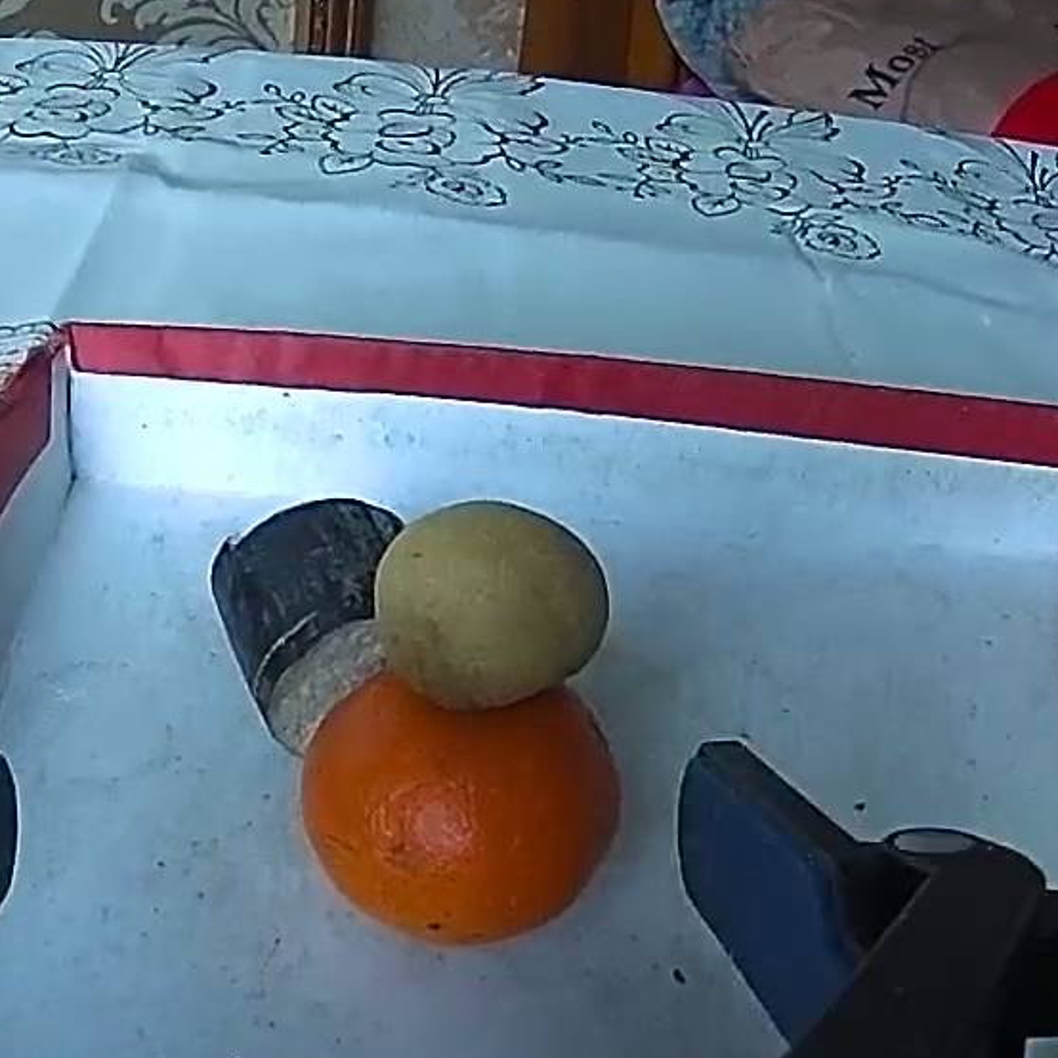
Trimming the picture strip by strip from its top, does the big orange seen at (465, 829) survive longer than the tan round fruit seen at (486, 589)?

Yes.

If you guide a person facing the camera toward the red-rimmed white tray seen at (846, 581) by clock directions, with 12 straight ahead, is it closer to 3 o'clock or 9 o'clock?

9 o'clock.

